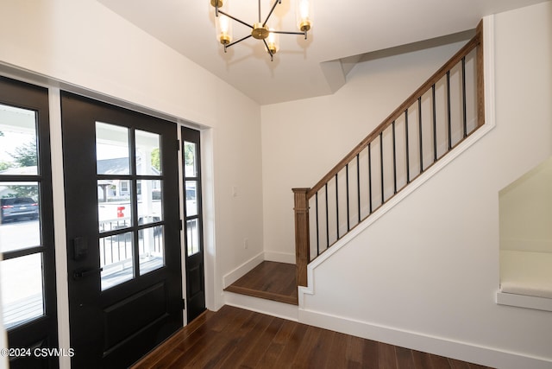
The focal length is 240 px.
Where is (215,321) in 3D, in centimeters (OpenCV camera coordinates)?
(-63, 142, 249)

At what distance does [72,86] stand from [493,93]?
296 centimetres

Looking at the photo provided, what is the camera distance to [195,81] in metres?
2.40

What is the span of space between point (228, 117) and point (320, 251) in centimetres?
214

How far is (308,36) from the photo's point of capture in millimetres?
2049

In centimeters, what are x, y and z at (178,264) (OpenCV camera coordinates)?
(-95, 79, 235)

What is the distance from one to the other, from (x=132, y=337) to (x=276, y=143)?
2.76 metres

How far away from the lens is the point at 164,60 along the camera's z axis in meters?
2.07

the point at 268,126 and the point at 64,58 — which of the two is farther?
the point at 268,126

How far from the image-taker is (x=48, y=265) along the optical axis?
57.0 inches

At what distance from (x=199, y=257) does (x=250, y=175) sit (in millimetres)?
1303

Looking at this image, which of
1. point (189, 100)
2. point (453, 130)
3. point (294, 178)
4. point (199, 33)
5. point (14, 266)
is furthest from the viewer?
point (294, 178)

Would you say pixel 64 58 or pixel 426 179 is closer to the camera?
pixel 64 58

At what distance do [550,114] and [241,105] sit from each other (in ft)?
9.49

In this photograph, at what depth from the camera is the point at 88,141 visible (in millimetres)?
1659

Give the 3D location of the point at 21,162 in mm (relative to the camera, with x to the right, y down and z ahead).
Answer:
(-1462, -124, 1373)

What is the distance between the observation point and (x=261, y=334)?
2.29 meters

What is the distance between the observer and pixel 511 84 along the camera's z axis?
1803 mm

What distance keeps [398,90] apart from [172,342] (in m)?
3.67

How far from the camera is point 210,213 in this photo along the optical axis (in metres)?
2.65

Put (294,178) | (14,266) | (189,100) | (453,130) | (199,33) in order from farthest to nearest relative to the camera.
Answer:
(294,178) → (453,130) → (189,100) → (199,33) → (14,266)

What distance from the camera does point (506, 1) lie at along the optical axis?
1693 mm

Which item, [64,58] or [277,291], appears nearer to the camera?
[64,58]
